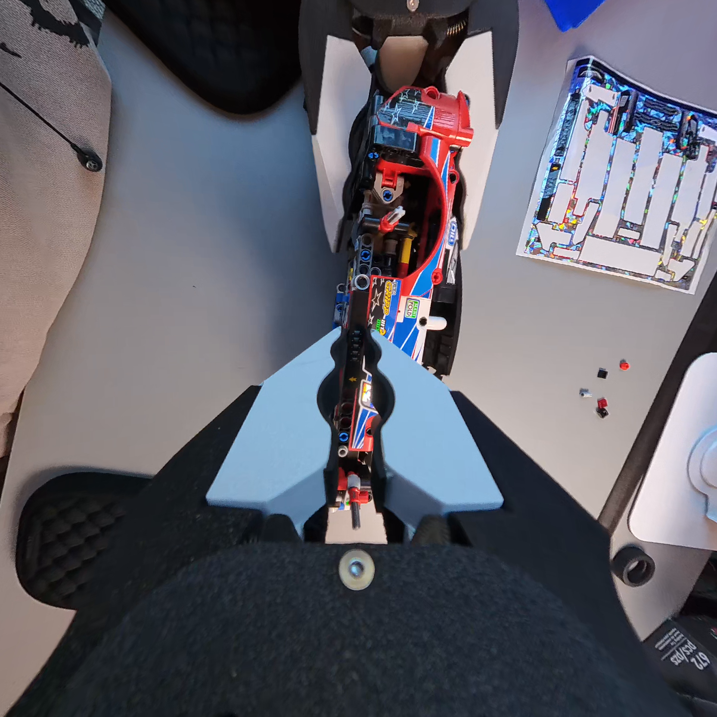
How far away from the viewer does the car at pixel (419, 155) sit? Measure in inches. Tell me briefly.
Looking through the camera, the car at pixel (419, 155) is about 6 in away.
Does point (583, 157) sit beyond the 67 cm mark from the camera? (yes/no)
no
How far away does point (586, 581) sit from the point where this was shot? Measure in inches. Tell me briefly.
Point (586, 581) lies at roughly 2 in from the camera.
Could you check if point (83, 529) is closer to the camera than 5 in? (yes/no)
no
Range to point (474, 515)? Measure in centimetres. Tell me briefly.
From the viewpoint of this photo, point (474, 515) is 6 cm away.
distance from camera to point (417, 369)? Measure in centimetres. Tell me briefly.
Point (417, 369) lies at roughly 10 cm from the camera.
